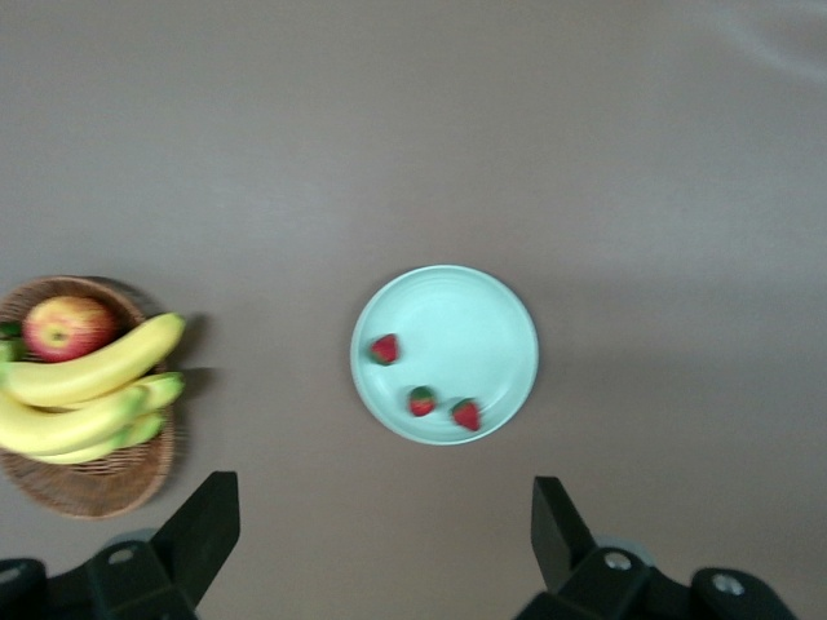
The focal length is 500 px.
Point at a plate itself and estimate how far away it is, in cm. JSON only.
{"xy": [467, 335], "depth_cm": 56.2}
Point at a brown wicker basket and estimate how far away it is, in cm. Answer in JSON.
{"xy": [105, 487], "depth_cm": 58.5}
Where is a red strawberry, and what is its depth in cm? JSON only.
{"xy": [467, 410], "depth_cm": 54.9}
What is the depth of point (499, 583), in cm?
60.5
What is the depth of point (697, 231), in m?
0.544
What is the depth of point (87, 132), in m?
0.541
